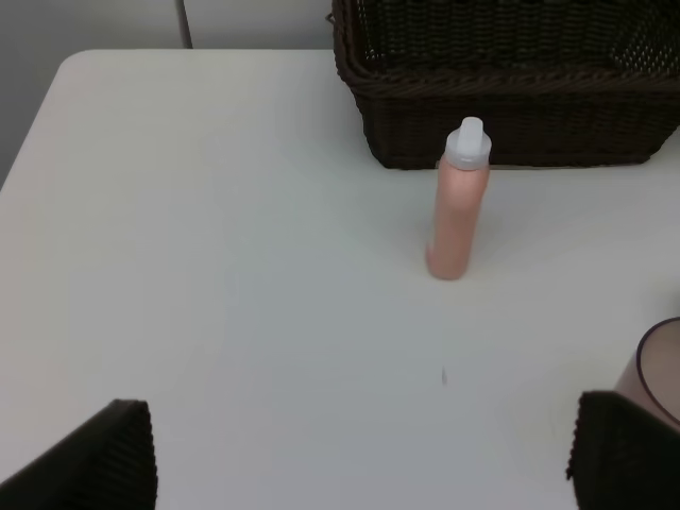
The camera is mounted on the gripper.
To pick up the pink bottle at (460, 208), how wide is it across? The pink bottle at (460, 208): about 29mm.
